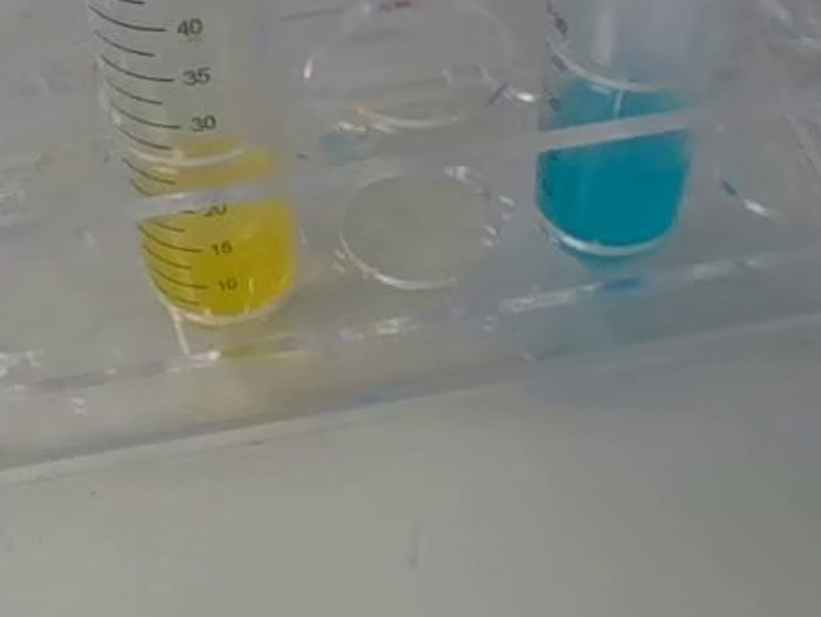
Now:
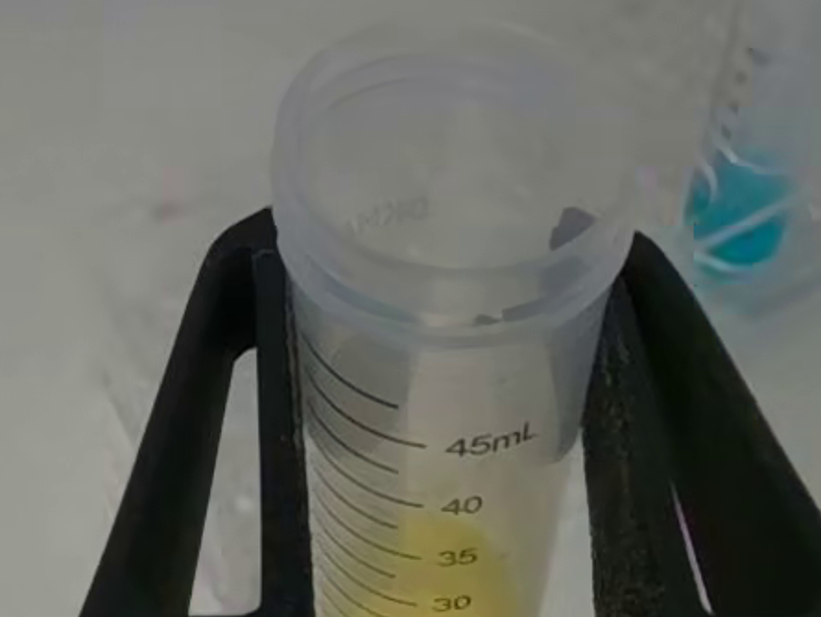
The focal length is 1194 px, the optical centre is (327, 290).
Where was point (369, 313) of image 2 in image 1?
moved
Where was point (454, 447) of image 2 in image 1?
moved
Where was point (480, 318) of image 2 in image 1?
moved
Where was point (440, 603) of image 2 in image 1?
moved
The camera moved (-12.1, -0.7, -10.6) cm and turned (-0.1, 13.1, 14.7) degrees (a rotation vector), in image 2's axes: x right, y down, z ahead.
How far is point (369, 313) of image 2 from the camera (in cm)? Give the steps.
Same point in image 1: it moved, so can't triangulate
Estimated depth ≈ 10.2 cm
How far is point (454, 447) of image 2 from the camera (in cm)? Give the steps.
Same point in image 1: it moved, so can't triangulate
Estimated depth ≈ 11.1 cm
